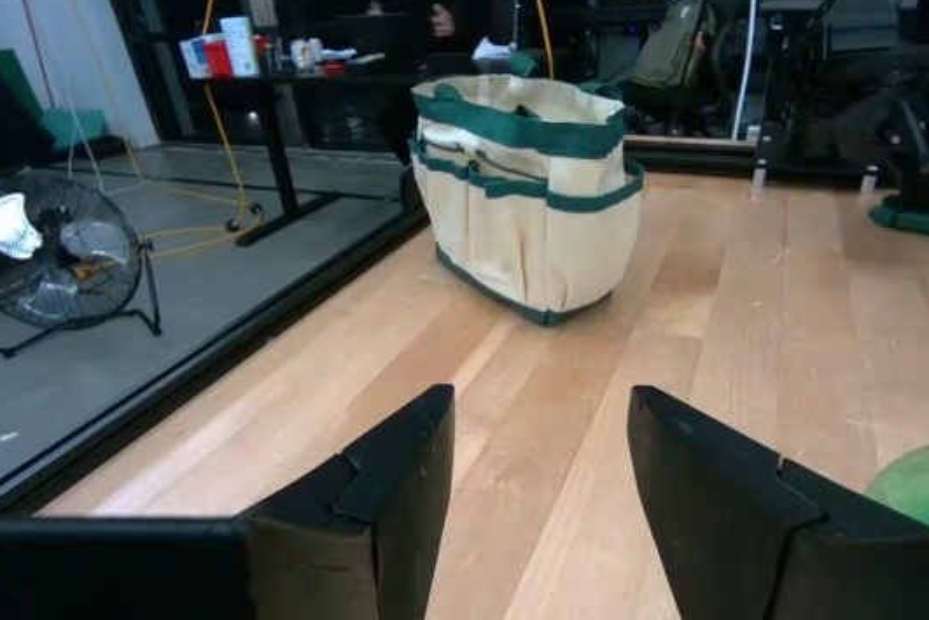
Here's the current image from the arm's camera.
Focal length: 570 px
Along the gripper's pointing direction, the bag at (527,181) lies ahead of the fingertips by 10in.
